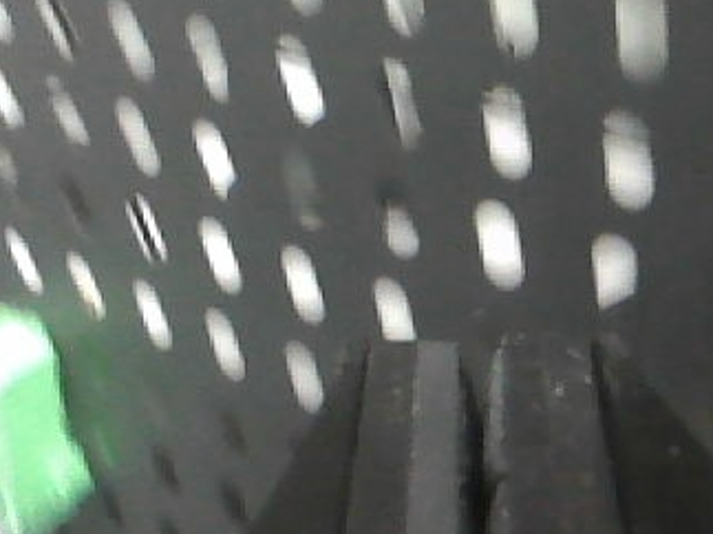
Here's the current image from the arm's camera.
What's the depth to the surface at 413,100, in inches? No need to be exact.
The surface at 413,100 sits 6 inches from the camera.
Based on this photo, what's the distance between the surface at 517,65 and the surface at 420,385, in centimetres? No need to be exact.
The vector from the surface at 517,65 to the surface at 420,385 has a length of 5 centimetres.
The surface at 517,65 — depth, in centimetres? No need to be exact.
In camera coordinates, the surface at 517,65 has a depth of 13 centimetres.
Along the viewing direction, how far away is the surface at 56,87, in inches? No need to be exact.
The surface at 56,87 is at a depth of 7 inches.
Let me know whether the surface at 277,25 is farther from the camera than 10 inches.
Nope
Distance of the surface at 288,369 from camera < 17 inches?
Yep
